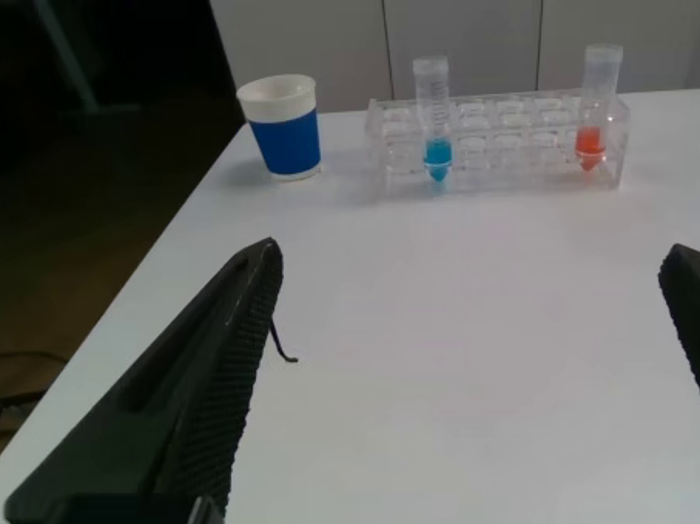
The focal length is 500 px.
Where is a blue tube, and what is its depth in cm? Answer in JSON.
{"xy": [434, 114], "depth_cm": 46.0}
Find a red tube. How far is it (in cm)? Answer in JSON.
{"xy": [600, 107], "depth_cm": 45.3}
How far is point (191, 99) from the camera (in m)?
2.961
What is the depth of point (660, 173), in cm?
49.1
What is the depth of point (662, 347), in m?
0.322
